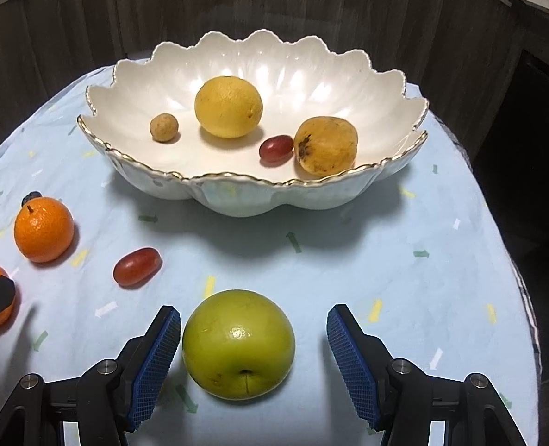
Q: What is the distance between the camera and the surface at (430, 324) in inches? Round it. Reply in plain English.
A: The camera is 6 inches from the surface at (430, 324).
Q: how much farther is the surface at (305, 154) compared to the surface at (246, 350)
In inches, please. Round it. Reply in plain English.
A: Depth difference is 4 inches.
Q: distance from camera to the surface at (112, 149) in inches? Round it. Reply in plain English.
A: Approximately 5 inches.
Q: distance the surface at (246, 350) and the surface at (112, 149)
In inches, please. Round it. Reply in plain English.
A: That's roughly 4 inches.
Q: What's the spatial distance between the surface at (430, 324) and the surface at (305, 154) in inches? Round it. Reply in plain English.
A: It comes to 5 inches.
